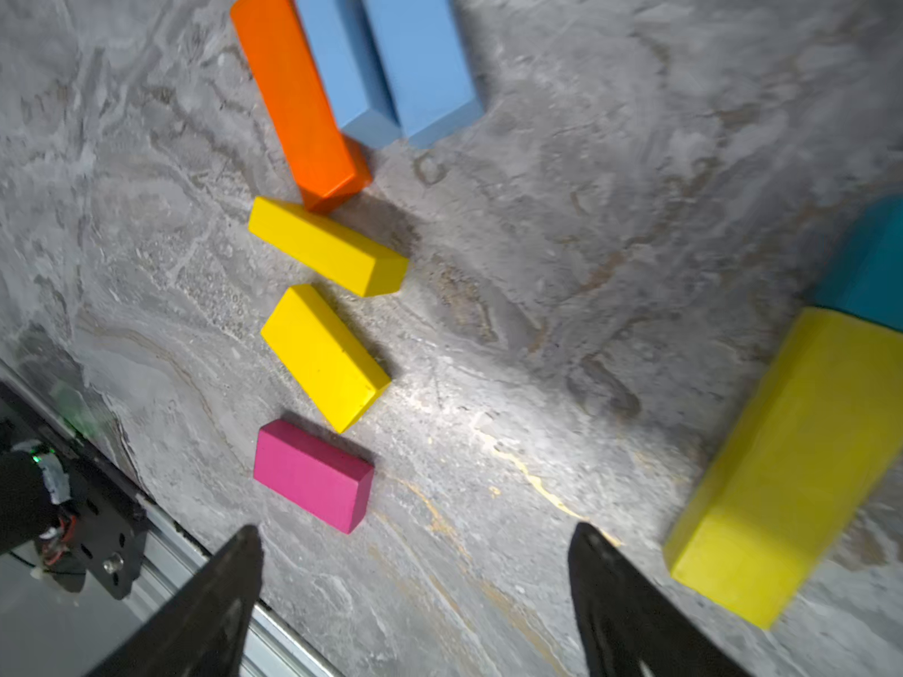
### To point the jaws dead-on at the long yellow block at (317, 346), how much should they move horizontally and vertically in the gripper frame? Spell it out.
left: forty-eight millimetres, then up: six millimetres

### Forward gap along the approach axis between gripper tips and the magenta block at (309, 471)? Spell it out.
seventy-three millimetres

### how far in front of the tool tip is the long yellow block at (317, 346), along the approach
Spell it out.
eighty-seven millimetres

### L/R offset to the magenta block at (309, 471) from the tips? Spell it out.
left: fifty-five millimetres

